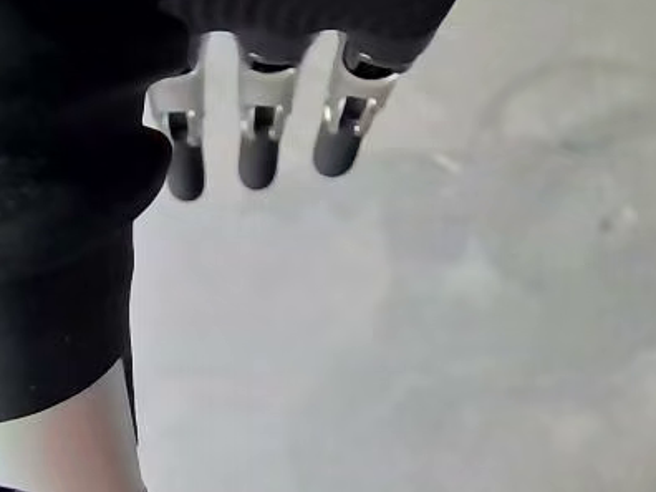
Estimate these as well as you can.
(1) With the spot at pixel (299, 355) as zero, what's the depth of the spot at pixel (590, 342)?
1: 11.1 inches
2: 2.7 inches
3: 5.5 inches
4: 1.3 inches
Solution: 2
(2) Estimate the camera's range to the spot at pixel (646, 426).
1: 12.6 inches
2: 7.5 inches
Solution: 1
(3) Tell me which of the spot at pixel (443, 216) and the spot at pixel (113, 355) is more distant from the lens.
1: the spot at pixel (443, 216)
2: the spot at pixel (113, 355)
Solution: 1
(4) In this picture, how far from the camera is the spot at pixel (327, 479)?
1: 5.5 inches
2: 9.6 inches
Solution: 2
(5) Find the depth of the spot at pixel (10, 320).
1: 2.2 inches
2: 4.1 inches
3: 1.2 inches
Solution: 1
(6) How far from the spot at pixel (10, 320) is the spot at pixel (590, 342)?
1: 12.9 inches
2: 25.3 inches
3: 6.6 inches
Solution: 1
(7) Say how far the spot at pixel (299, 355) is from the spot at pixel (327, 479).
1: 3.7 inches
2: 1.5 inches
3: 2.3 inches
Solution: 3
